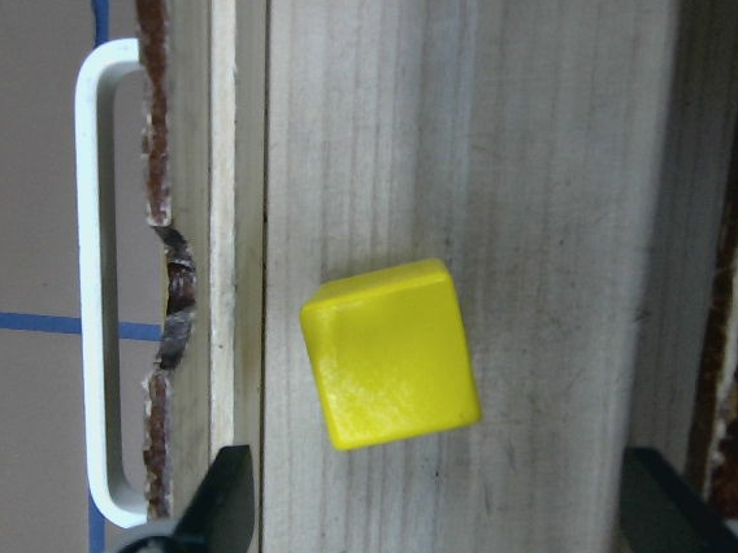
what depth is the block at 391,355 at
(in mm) 188mm.
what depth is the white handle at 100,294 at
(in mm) 207mm.
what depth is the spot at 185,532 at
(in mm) 108mm.
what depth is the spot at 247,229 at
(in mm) 212mm.
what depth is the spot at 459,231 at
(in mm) 230mm.
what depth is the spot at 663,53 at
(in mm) 214mm.
